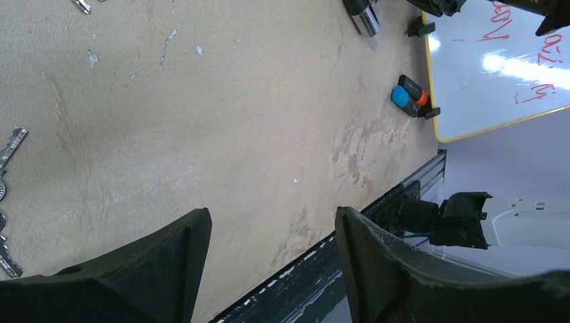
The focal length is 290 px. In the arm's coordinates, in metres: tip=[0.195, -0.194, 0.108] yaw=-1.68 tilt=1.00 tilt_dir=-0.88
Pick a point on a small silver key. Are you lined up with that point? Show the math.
Small silver key: at (20, 131)
Where the gripper would land if lowered straight down: (177, 180)
Gap right in the picture ≈ -0.083 m
Gap up in the picture ≈ 0.040 m
Picture right, in the arm's axes = (cos(yaw), sin(yaw)) = (cos(-1.68), sin(-1.68)) = (-0.109, -0.994)
Picture up, in the arm's axes = (-sin(yaw), cos(yaw)) = (0.994, -0.109)
Move = gap right × picture right + gap up × picture up = -0.083 × (-0.109, -0.994) + 0.040 × (0.994, -0.109) = (0.049, 0.078) m
Goal = tip + move = (0.195, -0.194) + (0.049, 0.078) = (0.244, -0.116) m
Distance to move = √(0.049² + 0.078²) = 0.092 m
Lined up (within 0.02 m)? 0.092 ≥ 0.02, so no
